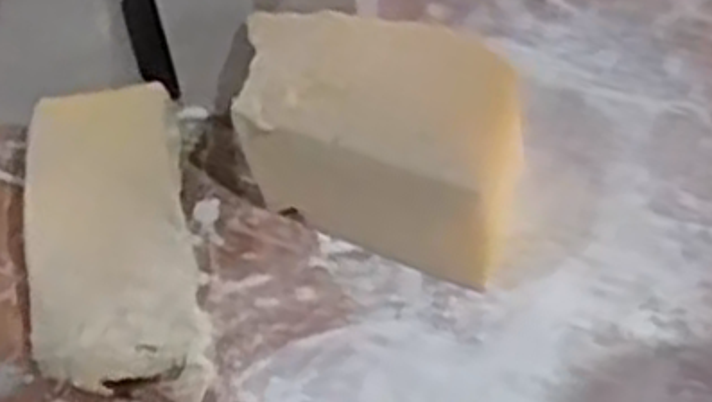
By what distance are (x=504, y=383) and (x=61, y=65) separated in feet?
1.023

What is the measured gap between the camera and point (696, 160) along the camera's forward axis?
26.68 inches

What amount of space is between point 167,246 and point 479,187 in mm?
158

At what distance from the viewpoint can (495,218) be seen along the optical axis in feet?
1.988

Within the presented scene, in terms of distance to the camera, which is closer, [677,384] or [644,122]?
[677,384]

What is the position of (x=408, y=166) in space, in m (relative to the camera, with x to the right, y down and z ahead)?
(0.025, -0.017, 0.602)

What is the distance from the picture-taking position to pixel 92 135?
670mm

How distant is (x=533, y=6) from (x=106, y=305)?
32.9 centimetres

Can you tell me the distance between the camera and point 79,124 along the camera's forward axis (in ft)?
2.215

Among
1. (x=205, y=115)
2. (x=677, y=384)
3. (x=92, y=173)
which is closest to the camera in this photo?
(x=677, y=384)

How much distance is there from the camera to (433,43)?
2.153 ft

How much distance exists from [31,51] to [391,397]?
0.288 m

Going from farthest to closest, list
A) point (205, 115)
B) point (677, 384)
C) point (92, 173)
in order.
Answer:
point (205, 115) → point (92, 173) → point (677, 384)

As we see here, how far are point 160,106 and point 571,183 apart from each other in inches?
8.98

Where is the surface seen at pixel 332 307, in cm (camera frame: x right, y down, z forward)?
(-1.2, 5.4, 64.3)

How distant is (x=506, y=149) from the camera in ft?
2.008

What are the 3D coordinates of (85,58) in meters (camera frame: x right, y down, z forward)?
(-0.155, -0.081, 0.716)

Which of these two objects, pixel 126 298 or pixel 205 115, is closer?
pixel 126 298

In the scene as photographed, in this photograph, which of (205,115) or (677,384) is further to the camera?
(205,115)

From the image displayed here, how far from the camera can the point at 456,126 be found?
620 millimetres

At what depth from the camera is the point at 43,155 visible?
2.194 feet

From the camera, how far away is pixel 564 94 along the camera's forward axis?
721 millimetres

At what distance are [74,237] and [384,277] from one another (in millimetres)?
159
